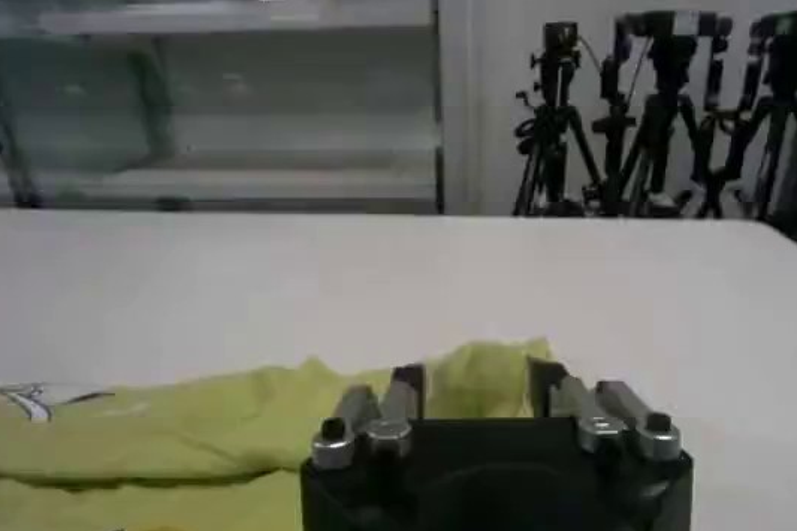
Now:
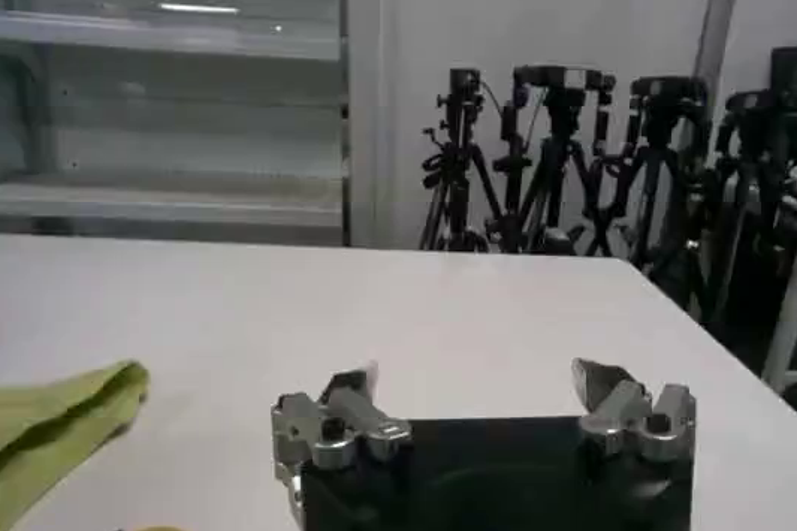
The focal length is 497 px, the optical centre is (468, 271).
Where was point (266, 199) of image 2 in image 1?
[361, 173]
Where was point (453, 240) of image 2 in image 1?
[549, 208]
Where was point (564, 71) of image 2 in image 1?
[673, 16]
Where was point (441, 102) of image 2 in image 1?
[535, 61]
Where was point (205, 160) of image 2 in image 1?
[302, 139]
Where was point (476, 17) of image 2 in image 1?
out of view
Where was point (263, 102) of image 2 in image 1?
[355, 77]
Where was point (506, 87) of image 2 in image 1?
[606, 40]
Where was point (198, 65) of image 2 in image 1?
[293, 44]
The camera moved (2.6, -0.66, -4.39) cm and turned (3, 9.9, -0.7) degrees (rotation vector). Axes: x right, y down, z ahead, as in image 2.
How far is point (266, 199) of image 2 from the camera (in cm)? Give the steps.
Match in image 1: (361, 173)
Lens distortion: small
Without the rotation = (361, 173) rotated by (-3, -9.9, 0.7) degrees = (269, 193)
Shift in y = 193 - 199 = -6 px, too small to triangulate
Depth: about 120.7 cm
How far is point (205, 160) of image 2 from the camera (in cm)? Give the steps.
Match in image 1: (302, 139)
Lens distortion: small
Without the rotation = (302, 139) rotated by (-3, -9.9, 0.7) degrees = (204, 155)
Shift in y = 155 - 160 = -5 px, too small to triangulate
Depth: about 145.6 cm
